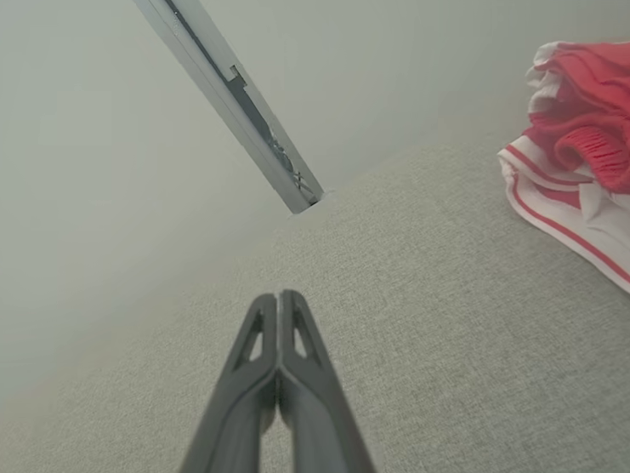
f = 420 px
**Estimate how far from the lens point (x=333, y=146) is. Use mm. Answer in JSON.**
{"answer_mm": 722}

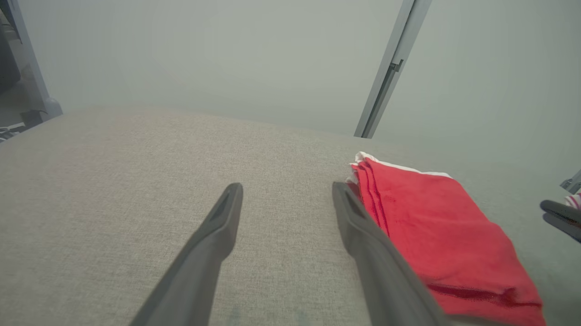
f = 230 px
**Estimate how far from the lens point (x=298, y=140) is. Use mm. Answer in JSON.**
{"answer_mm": 384}

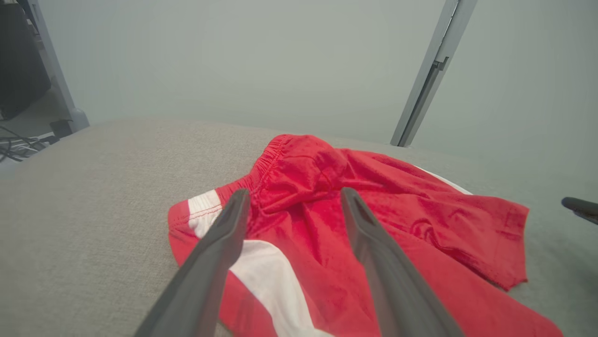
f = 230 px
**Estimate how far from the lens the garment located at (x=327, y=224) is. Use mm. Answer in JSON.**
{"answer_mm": 210}

